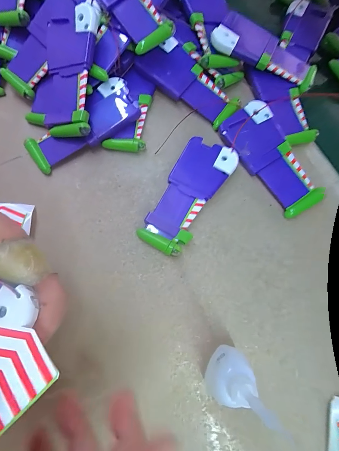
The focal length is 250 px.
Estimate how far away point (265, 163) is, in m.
0.238
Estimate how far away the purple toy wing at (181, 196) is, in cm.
24.2
